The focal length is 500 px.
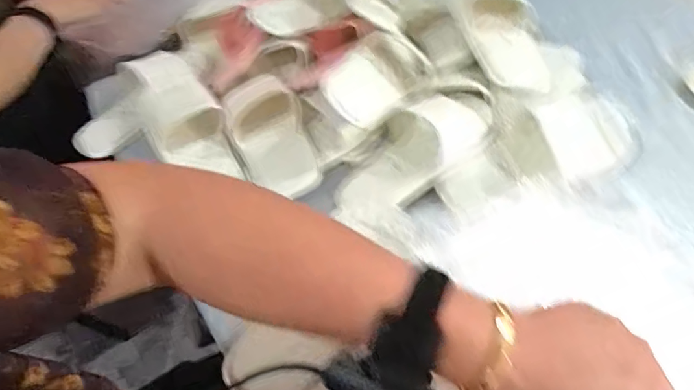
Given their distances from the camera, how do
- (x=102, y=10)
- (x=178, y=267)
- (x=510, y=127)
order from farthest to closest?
(x=102, y=10)
(x=510, y=127)
(x=178, y=267)

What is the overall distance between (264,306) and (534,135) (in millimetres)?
444

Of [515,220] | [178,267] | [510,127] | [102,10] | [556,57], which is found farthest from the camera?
[102,10]

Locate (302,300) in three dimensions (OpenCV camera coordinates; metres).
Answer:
(-0.026, 0.062, 0.291)

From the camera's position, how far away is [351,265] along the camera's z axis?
0.952ft

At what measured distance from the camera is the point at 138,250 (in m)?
0.27

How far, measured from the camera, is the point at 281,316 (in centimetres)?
29.5

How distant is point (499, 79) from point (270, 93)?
11.56 inches

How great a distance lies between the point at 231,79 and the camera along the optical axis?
715 millimetres

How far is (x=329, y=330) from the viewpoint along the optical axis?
0.29m

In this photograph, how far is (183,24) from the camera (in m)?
0.82

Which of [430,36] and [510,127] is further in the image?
[430,36]

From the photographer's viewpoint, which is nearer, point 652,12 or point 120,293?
point 120,293

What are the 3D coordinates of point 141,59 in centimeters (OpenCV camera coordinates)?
(-30.5, -20.0, 71.9)

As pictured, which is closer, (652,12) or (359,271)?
(359,271)

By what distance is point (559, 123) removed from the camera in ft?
2.04

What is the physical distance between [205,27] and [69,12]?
23.4cm

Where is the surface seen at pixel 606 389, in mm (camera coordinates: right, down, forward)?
(136, 102, 270)

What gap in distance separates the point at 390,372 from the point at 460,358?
0.139ft

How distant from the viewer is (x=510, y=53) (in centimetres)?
66.4

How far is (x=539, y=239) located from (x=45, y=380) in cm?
46.3

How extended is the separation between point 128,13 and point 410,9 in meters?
0.47

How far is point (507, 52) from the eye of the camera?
2.174 feet
